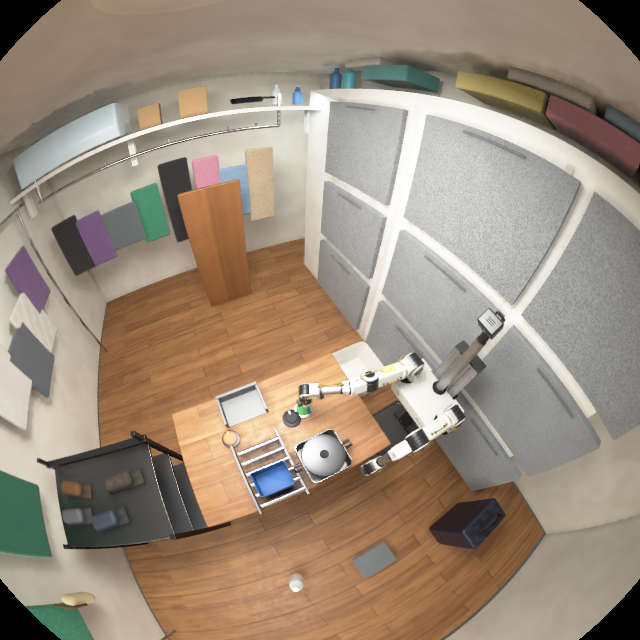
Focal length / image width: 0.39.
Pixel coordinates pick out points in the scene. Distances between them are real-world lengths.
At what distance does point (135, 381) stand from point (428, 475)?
3.072m

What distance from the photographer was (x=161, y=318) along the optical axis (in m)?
2.720

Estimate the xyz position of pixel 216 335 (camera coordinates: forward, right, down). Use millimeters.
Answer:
(2617, -1162, 174)

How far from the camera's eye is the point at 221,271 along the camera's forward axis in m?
2.533

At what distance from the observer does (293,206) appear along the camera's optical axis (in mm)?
3497

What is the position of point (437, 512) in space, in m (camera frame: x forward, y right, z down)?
(1.506, 1.007, 1.650)

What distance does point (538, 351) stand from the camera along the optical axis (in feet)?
3.086

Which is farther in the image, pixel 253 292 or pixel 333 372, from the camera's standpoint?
pixel 253 292

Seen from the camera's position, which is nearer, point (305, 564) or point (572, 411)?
point (572, 411)

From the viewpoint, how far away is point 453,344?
4.833 ft

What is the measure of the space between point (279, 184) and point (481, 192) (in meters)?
2.884

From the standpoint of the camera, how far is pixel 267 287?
3.169 m

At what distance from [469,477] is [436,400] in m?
1.167

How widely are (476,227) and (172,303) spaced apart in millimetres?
3344

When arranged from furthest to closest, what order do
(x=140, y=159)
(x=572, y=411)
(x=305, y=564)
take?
(x=140, y=159)
(x=305, y=564)
(x=572, y=411)

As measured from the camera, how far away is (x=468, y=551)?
1201 mm

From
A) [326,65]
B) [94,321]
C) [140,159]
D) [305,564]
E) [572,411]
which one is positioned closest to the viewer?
[572,411]

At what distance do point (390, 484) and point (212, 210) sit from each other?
2.817m

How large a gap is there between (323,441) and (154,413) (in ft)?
6.157

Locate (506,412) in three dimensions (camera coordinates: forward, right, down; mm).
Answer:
(1159, 1157, 574)

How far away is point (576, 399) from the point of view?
28.89 inches

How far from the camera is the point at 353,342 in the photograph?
8.762 ft

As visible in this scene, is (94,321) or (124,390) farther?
(94,321)
